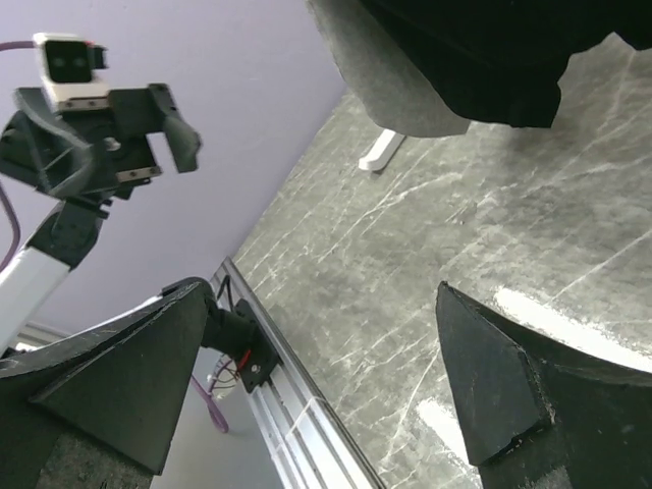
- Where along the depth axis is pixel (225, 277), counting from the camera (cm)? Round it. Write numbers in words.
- Eighty-four centimetres.
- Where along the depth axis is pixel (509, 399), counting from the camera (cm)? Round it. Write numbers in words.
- Eight centimetres.
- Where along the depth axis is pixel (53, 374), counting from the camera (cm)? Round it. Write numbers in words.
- Seven centimetres.
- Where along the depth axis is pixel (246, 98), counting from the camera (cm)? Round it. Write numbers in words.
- Eighty-two centimetres.
